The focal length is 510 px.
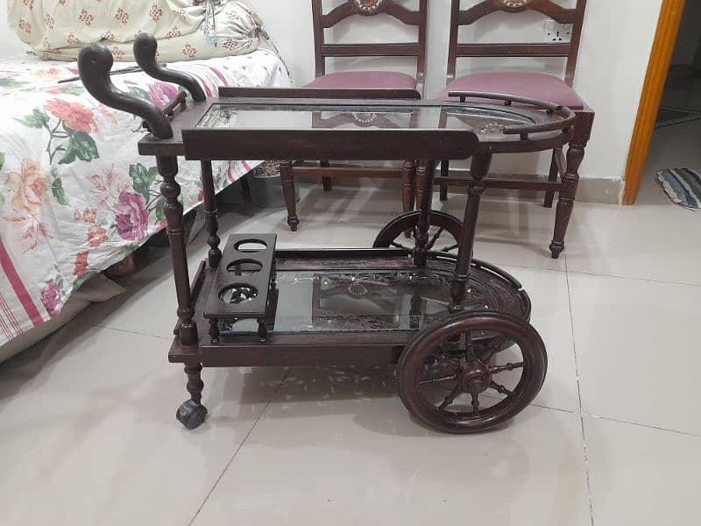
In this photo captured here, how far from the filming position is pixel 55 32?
1771mm

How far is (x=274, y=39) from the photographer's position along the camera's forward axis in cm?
203

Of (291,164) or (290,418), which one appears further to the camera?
(291,164)

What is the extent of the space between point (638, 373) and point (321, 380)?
69cm

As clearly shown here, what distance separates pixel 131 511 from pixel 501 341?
0.70 meters

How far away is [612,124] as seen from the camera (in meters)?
1.92

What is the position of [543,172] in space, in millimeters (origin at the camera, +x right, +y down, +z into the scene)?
(764, -359, 2035)

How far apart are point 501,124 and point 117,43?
144cm

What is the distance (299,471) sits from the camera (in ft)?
2.97

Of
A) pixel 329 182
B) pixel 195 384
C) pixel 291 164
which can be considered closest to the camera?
pixel 195 384

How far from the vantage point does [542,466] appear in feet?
2.99

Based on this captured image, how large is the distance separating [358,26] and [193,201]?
0.97 m

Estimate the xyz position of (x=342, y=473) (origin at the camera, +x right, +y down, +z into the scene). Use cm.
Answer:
(-1, 37, 90)

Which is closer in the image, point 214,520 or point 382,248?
point 214,520

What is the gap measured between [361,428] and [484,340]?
289 mm

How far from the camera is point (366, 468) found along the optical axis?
909mm

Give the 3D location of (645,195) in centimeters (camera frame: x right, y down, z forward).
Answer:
(119, -27, 207)

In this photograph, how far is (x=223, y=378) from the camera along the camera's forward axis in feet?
3.68

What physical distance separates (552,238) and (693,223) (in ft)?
1.91

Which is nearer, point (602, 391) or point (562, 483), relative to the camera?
point (562, 483)

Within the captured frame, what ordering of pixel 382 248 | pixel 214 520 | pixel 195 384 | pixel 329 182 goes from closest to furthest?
1. pixel 214 520
2. pixel 195 384
3. pixel 382 248
4. pixel 329 182

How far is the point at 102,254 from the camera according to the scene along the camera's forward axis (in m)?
1.21

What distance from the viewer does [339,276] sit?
3.91 ft
